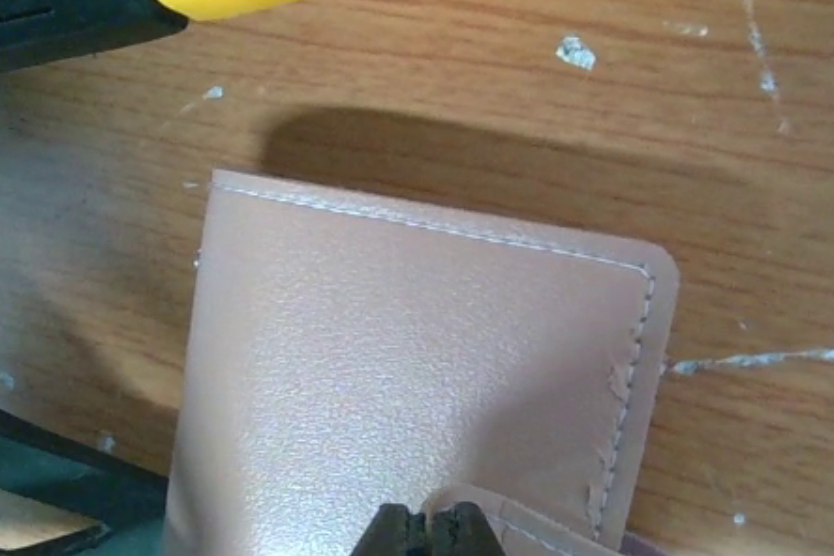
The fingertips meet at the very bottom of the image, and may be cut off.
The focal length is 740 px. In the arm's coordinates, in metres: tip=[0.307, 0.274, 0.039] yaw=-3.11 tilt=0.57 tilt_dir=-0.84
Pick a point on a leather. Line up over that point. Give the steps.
Leather: pixel (395, 352)
Spot straight below the gripper: (503, 471)
Gap right in the picture ≈ -0.009 m
Gap up in the picture ≈ 0.022 m
Picture right, in the arm's axes = (cos(yaw), sin(yaw)) = (cos(-3.11), sin(-3.11)) = (-1.000, -0.032)
Picture up, in the arm's axes = (-sin(yaw), cos(yaw)) = (0.032, -1.000)
Move = gap right * picture right + gap up * picture up = -0.009 * (-1.000, -0.032) + 0.022 * (0.032, -1.000) = (0.010, -0.022) m
Goal = tip + move = (0.307, 0.274) + (0.010, -0.022) = (0.317, 0.252) m
Distance to move = sqrt(0.010^2 + (-0.022)^2) = 0.024 m
Lined up to begin with (within 0.02 m)? 0.024 >= 0.02, so no
